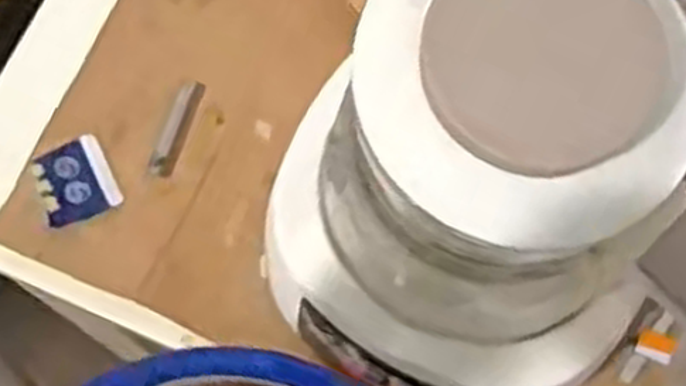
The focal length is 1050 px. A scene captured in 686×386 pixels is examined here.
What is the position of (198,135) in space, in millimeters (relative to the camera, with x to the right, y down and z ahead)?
(-77, -31, 557)

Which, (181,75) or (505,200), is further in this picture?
(181,75)

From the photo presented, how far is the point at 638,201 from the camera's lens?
32.8 centimetres

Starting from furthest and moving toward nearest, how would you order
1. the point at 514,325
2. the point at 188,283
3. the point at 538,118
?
the point at 188,283
the point at 514,325
the point at 538,118

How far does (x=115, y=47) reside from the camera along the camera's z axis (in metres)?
0.563

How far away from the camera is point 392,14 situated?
34.0 centimetres

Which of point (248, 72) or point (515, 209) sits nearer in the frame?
point (515, 209)

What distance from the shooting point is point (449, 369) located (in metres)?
0.438

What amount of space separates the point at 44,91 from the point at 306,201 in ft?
0.631

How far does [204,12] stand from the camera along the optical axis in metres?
0.568

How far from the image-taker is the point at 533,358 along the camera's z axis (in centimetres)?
43.4

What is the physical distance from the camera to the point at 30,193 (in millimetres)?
541

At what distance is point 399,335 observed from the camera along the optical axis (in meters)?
0.441

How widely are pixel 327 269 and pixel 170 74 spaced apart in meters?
0.173

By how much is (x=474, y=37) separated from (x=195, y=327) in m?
0.256

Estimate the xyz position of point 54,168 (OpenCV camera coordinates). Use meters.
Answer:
(-0.150, -0.013, 0.543)

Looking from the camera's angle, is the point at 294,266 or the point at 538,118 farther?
the point at 294,266

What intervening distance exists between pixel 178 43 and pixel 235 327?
15.8 cm

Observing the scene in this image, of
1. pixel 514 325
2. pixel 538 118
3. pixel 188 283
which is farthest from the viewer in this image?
pixel 188 283

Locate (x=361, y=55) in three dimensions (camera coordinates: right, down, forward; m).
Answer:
(0.006, -0.045, 0.339)

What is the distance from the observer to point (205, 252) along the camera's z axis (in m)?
0.536

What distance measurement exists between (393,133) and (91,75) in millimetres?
275

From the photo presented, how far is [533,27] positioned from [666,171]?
0.062 metres
